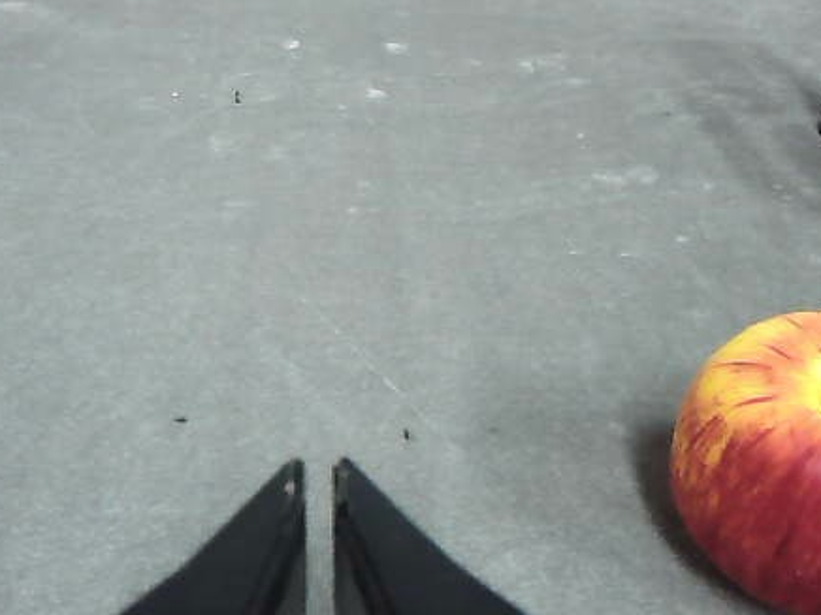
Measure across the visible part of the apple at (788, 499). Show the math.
True size: about 7.4 cm
Edge pixels: (788, 315), (788, 610)
Size in the image = 610 - 315 = 295 px
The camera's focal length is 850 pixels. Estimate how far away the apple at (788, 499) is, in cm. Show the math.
Distance = focal length * true size / size in the image = 850 * 7.4 / 295 = 21.3 cm
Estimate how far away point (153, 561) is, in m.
0.234
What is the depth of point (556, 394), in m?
0.292
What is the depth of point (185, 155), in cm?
41.4
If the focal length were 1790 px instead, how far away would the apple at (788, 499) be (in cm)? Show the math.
Distance = focal length * true size / size in the image = 1790 * 7.4 / 295 = 44.9 cm
